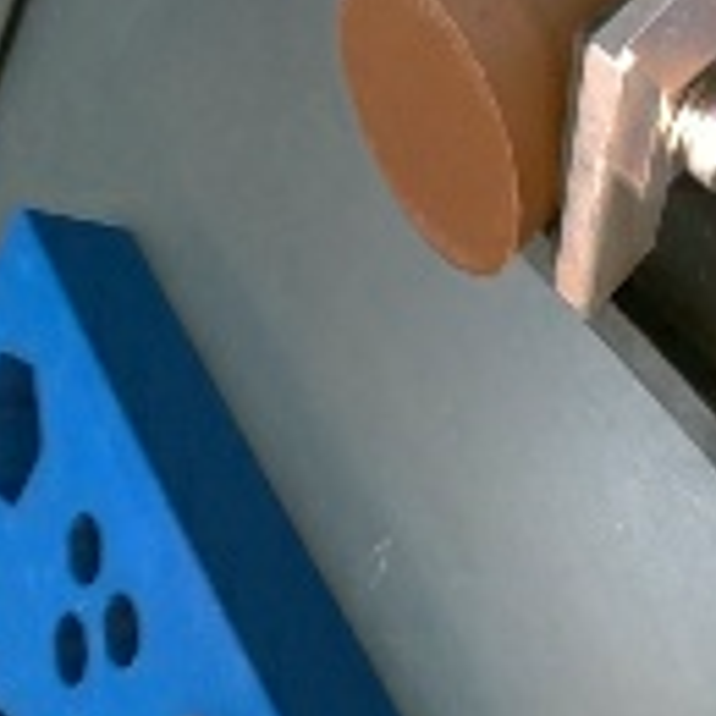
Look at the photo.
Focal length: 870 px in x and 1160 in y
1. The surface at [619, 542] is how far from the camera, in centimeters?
That's 24.2 cm.
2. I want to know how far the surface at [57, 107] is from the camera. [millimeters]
I'd estimate 401 mm.
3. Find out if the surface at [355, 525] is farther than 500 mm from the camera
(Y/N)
N
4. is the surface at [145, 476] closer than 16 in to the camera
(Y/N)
Y
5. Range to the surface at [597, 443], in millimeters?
246 mm from the camera.
